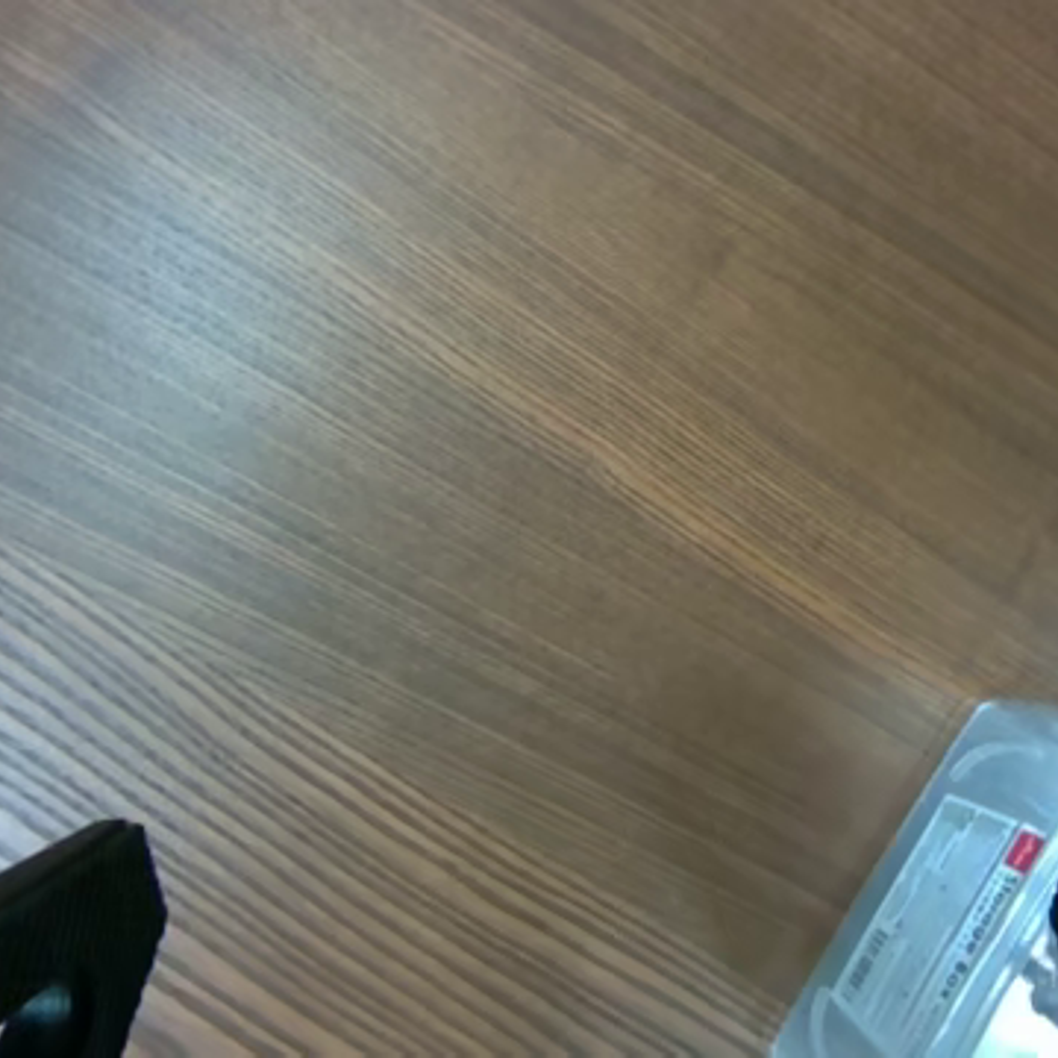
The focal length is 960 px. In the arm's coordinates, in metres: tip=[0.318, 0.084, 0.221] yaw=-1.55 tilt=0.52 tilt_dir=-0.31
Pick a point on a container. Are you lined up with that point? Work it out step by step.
Container: at (938, 983)
Where the gripper would land: (488, 651)
Error right in the picture ≈ 0.124 m
Error up in the picture ≈ -0.088 m
Picture right, in the arm's axes = (cos(yaw), sin(yaw)) = (cos(-1.55), sin(-1.55)) = (0.021, -1.000)
Picture up, in the arm's axes = (-sin(yaw), cos(yaw)) = (1.000, 0.021)
Move = error right · picture right + error up · picture up = 0.124 · (0.021, -1.000) + (-0.088) · (1.000, 0.021) = (-0.085, -0.126) m
Target = tip + move = (0.318, 0.084) + (-0.085, -0.126) = (0.233, -0.042) m
Length of the move = √((-0.085)² + (-0.126)²) = 0.152 m
Lined up (within 0.02 m)? 0.152 ≥ 0.02, so no
